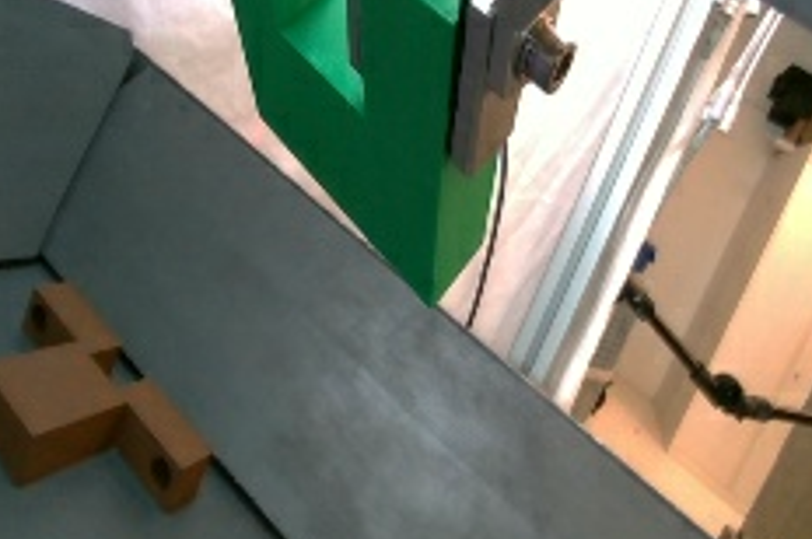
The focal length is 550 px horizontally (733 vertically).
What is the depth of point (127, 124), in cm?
59.7
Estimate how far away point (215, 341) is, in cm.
48.3
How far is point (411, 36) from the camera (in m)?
0.12
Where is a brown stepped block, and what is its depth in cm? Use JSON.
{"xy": [57, 313], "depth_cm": 42.5}
